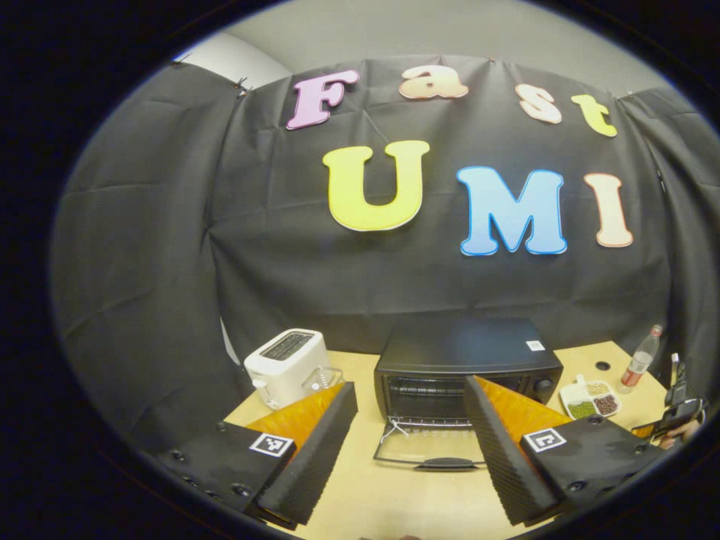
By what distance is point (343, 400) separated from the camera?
119 millimetres

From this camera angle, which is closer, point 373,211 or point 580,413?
point 580,413

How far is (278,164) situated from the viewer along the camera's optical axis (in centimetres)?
77.4

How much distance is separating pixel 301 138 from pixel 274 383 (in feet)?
2.845

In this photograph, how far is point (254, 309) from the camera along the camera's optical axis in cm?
86.2

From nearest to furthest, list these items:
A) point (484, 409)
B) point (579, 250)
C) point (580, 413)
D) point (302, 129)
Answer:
point (484, 409), point (580, 413), point (579, 250), point (302, 129)

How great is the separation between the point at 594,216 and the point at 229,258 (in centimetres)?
134.2

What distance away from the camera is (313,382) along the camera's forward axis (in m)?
0.529

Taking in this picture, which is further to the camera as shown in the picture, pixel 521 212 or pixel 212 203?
pixel 212 203

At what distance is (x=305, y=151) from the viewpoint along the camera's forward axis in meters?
0.744

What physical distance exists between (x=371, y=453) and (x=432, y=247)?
0.641 metres

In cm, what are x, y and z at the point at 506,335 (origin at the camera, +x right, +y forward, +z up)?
(31.6, 43.6, -16.6)

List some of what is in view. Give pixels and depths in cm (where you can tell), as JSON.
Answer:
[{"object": "white toaster", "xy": [287, 365], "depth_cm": 46.9}, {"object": "oven", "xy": [466, 360], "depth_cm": 37.7}, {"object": "table", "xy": [403, 499]}]

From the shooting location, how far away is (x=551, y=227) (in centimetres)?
56.1

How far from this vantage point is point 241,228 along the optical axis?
826 mm

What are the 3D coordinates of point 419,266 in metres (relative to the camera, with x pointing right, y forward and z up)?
(0.179, 0.706, 0.012)

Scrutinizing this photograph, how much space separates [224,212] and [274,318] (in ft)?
1.692

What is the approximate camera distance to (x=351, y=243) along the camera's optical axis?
2.448 feet
